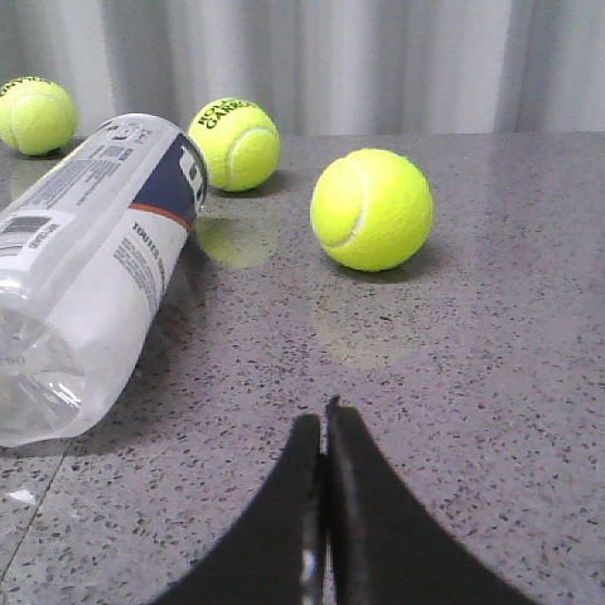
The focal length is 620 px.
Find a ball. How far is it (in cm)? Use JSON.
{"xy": [371, 209], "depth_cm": 30.4}
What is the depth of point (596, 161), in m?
0.530
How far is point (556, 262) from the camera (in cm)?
35.3
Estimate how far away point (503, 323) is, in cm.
29.3
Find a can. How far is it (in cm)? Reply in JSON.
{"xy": [62, 271], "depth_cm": 20.9}
